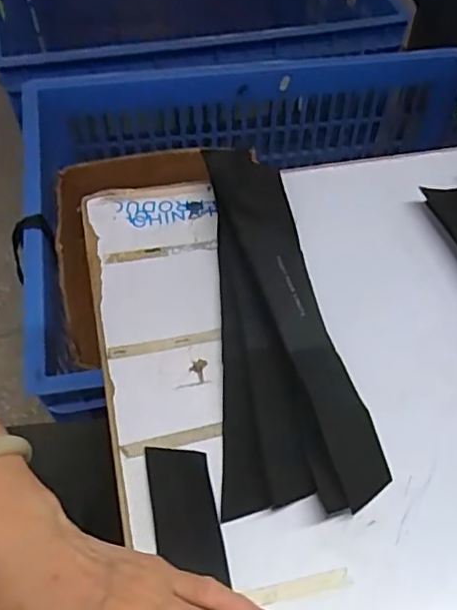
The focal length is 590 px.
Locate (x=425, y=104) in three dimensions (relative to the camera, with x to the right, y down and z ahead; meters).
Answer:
(0.384, -0.387, 1.147)

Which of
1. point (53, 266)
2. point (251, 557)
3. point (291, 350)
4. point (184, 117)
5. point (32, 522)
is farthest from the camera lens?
point (184, 117)

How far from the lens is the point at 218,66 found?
42.95 inches

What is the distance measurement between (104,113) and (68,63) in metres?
0.102

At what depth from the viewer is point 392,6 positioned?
1211mm

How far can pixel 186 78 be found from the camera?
3.615 ft

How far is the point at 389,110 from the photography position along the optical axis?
3.850 feet

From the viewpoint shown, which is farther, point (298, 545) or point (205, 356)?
point (205, 356)

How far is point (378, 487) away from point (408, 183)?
0.899ft

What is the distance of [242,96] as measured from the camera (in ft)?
3.672

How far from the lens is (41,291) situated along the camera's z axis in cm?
79.7

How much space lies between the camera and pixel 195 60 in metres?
1.113

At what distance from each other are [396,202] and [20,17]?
1339 mm

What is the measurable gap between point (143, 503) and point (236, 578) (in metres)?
0.074

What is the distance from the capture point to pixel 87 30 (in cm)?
155.2

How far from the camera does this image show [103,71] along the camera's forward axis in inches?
42.53

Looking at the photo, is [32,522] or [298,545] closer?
[32,522]

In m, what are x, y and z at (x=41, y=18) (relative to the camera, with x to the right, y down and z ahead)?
(-0.449, -0.691, 1.537)

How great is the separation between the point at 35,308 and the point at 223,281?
42.1 centimetres

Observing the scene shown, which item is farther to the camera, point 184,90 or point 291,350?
point 184,90

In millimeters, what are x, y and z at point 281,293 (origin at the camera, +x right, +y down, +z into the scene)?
(36, -7, 398)

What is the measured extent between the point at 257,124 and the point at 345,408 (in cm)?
92.7

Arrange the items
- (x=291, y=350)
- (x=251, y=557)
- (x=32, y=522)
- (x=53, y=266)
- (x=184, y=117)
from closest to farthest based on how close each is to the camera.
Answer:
(x=32, y=522) < (x=251, y=557) < (x=291, y=350) < (x=53, y=266) < (x=184, y=117)
